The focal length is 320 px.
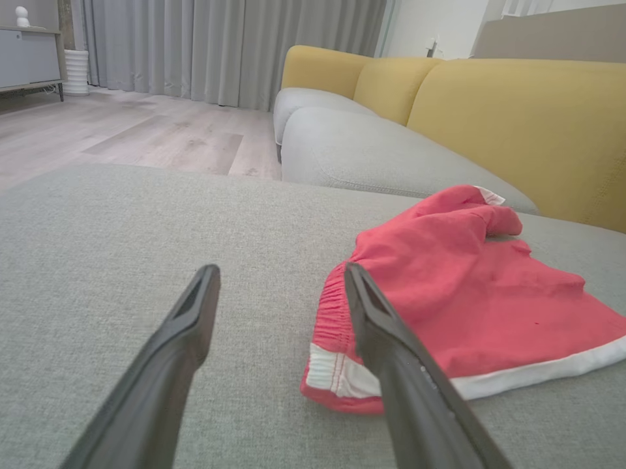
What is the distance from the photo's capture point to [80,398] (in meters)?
0.148

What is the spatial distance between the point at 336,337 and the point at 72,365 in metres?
0.148

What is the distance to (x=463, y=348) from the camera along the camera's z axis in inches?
8.27

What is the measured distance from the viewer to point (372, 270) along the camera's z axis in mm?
194

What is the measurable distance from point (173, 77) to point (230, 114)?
927 mm

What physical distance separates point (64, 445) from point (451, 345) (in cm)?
22.9

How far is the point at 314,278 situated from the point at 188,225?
136 mm

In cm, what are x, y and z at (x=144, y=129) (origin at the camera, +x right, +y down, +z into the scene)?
(-111.8, -69.9, 203.6)

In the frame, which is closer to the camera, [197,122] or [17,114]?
[17,114]

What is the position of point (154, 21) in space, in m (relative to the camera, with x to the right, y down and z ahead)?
(-1.583, -2.148, 3.087)

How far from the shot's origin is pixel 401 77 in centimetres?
187.9

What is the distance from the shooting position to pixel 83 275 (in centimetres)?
21.7

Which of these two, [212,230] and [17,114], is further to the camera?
[17,114]

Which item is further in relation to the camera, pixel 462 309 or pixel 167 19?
pixel 167 19

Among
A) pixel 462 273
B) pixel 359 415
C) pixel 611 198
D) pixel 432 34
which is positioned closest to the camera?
pixel 359 415

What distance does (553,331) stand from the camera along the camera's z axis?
0.261 meters

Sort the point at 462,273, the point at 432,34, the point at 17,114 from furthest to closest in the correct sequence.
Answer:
the point at 432,34 → the point at 17,114 → the point at 462,273

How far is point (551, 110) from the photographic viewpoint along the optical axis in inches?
34.80

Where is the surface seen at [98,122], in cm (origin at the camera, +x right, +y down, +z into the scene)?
(-142.9, -75.6, 199.9)

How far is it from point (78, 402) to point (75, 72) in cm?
341.2

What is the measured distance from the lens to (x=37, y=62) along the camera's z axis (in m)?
2.001

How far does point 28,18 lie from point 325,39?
8.612 ft

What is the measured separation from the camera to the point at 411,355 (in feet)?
0.241
